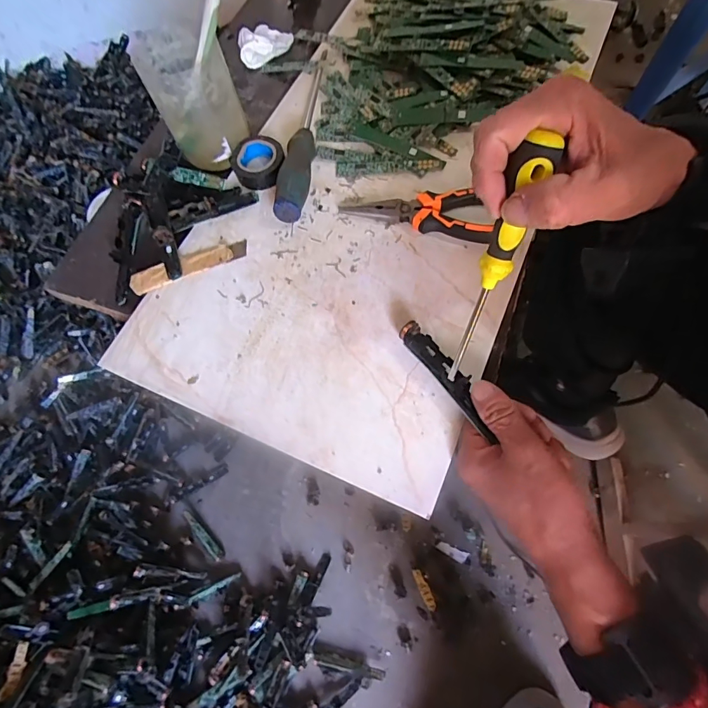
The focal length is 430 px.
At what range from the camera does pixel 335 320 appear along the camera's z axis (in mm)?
357

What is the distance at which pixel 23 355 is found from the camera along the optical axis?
2.744 feet

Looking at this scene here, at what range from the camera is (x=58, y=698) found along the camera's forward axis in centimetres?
52.9

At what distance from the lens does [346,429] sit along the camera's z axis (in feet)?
1.046

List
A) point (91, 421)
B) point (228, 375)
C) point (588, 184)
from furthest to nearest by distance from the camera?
point (91, 421) > point (228, 375) > point (588, 184)

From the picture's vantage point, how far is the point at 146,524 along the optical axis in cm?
68.8

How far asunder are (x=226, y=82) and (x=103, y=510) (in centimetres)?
65.6

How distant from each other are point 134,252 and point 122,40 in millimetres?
964

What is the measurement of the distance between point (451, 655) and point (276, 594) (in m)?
0.268

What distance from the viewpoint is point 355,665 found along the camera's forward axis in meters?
0.616

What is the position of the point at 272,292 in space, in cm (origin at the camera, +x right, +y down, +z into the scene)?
(-7.1, -5.4, 37.4)

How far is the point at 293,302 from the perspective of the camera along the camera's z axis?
0.368 metres

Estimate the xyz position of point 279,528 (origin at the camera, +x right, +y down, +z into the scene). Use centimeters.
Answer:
(-12.4, 29.0, 71.3)

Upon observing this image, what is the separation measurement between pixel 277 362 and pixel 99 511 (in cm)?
55.9

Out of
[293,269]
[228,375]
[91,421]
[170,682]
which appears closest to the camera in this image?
[228,375]

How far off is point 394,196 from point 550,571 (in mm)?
326

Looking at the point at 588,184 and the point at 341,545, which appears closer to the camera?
the point at 588,184

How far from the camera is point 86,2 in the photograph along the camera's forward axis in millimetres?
955

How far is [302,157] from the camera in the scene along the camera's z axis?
400 mm

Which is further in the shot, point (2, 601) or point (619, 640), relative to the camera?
point (2, 601)

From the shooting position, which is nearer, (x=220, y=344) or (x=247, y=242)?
(x=220, y=344)

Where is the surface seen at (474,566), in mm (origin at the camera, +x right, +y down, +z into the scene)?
(185, 327, 659)

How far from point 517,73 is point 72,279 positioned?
1.547 feet
